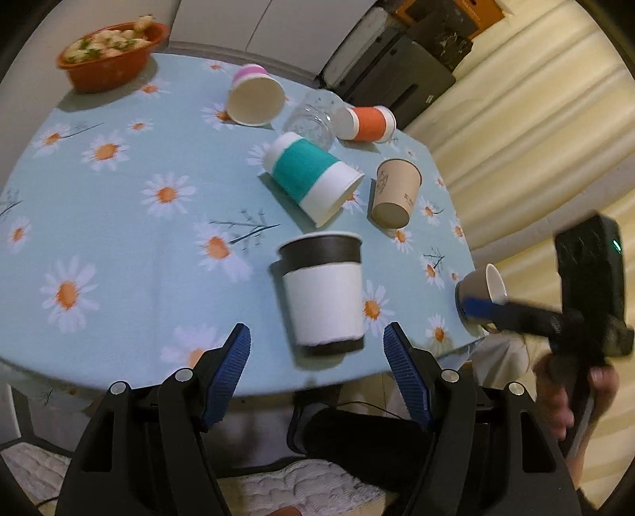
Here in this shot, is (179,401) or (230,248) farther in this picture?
(230,248)

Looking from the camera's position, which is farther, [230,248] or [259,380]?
[230,248]

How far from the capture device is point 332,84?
1.184 meters

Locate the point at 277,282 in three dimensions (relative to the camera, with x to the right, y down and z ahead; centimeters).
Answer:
(-3.8, 1.5, 22.4)

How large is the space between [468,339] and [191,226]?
44.0 centimetres

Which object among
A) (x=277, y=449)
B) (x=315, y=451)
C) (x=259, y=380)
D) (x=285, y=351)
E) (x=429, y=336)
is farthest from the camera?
(x=277, y=449)

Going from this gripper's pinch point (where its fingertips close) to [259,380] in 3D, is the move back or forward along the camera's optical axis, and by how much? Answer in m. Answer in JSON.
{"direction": "forward", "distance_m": 0.052}

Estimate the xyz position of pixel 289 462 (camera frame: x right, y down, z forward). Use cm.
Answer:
(-7.6, 52.5, 49.7)

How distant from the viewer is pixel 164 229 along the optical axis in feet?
0.606

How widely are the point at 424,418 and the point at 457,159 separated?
1.220 metres

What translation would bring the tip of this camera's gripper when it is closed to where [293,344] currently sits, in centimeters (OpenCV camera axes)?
(-2.2, 3.5, 7.9)

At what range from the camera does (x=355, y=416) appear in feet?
1.462

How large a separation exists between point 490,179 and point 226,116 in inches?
40.69

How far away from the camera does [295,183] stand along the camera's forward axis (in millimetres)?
231

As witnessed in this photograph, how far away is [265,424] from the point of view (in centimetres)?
52.2

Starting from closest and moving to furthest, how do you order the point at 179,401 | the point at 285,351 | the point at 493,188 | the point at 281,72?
the point at 179,401, the point at 285,351, the point at 493,188, the point at 281,72

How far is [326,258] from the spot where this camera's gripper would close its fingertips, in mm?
66

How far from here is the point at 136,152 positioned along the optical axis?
188 mm

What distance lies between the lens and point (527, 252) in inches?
26.46

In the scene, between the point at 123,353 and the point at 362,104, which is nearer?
the point at 123,353

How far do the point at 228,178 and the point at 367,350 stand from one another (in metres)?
0.235

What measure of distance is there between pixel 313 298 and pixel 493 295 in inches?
14.32

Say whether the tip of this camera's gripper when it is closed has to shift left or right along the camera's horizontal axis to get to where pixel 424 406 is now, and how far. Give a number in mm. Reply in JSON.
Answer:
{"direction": "right", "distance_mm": 36}

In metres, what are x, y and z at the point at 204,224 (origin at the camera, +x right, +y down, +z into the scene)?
(-0.105, -0.038, 0.206)

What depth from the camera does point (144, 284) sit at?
0.529 ft

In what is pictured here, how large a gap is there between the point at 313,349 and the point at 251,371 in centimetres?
5.5

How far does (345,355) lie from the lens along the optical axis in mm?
231
